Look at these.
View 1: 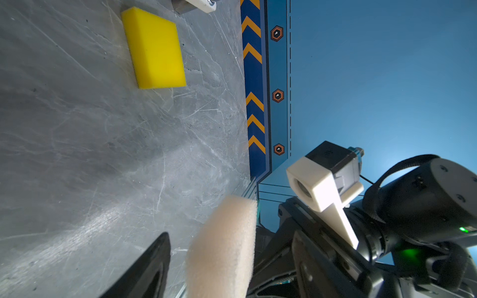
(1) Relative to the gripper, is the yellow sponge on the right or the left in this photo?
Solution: left
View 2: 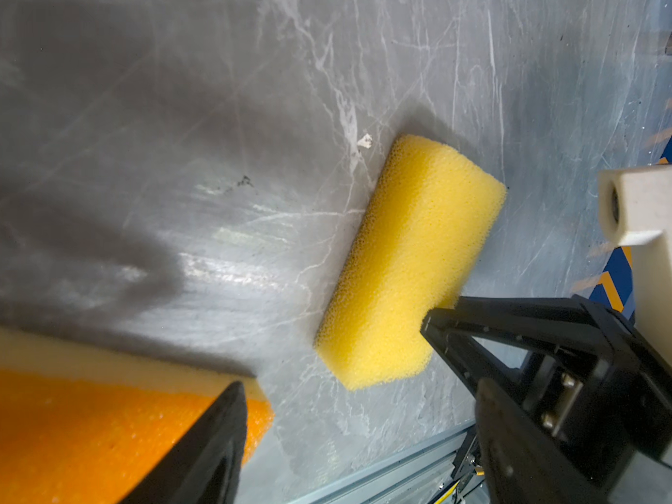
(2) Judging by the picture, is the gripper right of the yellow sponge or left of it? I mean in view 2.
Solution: left
